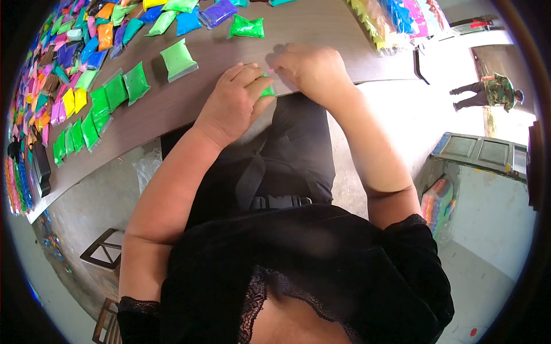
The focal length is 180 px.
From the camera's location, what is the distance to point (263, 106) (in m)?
0.266

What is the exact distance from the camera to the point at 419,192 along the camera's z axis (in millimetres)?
1269

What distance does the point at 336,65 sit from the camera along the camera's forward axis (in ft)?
0.674

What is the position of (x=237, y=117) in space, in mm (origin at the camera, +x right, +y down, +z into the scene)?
(-49, -68, 233)

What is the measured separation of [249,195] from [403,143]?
1411 millimetres

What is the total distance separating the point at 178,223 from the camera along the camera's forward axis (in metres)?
0.223

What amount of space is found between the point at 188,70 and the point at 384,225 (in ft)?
1.290

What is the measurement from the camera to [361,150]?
245 millimetres

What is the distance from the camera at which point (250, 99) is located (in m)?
0.232

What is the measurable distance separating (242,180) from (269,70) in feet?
0.630

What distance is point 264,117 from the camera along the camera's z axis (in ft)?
3.008

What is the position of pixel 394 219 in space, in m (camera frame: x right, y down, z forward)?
(0.177, 0.078, 0.204)

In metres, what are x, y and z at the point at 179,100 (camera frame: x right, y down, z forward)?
(-0.160, -0.113, 0.256)

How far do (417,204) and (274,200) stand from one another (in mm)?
240

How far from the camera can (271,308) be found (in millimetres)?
138

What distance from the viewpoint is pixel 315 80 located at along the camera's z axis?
0.206m
